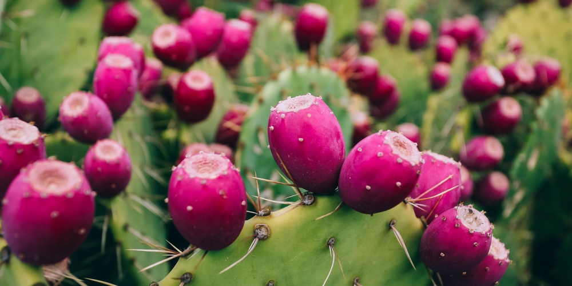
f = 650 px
| the magenta prickly pear fruit located at <307, 142> width across (cm) | 4.7 |
| grip width for the prickly pear fruit located at <207, 201> (cm) | 4.7 |
| the magenta prickly pear fruit located at <307, 142> longest dimension (cm) | 6.6 |
